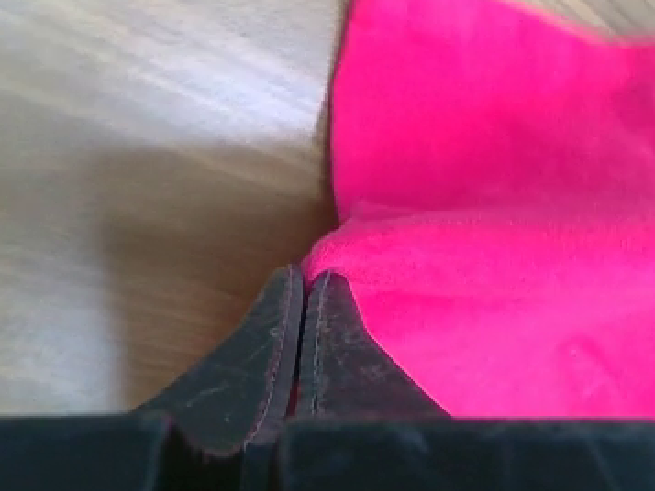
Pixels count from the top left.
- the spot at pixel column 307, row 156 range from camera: 23.9 centimeters.
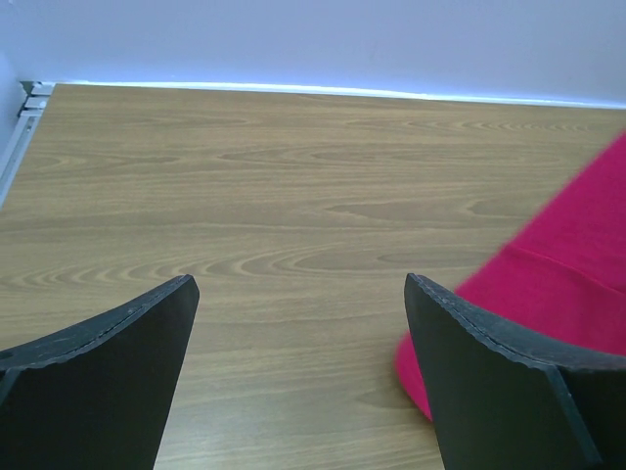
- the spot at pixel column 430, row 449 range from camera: 32.6 centimeters.
